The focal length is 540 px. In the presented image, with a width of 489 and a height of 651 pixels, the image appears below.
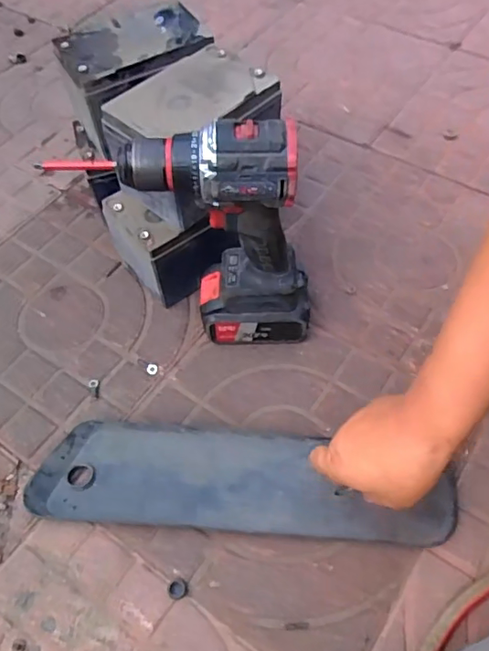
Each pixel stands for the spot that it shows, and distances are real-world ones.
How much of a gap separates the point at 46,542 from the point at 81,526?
0.112 ft

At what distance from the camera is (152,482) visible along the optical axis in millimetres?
501

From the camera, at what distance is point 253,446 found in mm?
511

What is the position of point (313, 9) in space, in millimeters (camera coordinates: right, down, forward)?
(123, -566, 993)

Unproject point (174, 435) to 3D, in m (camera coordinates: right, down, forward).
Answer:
(-0.068, 0.107, 0.518)

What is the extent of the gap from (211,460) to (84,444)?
0.412ft

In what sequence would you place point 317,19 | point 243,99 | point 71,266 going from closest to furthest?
1. point 243,99
2. point 71,266
3. point 317,19

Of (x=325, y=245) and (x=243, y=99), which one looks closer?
(x=243, y=99)

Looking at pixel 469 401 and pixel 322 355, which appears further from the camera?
pixel 322 355

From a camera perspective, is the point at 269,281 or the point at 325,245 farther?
the point at 325,245

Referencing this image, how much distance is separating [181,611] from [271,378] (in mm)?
235

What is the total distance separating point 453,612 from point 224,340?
32.6 centimetres

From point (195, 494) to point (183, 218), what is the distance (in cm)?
26.8

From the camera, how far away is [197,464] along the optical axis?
0.51 m

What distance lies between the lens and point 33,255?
676 mm

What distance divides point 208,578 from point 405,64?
32.82 inches

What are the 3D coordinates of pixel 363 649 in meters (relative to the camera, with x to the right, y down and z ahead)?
(0.095, 0.260, 0.423)

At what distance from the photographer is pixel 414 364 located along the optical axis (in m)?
0.57

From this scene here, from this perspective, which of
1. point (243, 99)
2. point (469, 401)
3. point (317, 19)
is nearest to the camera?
point (469, 401)

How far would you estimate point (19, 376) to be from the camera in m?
0.58

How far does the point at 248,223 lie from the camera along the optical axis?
462 mm

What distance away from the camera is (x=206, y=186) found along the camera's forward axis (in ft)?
1.34

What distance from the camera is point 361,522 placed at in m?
0.47
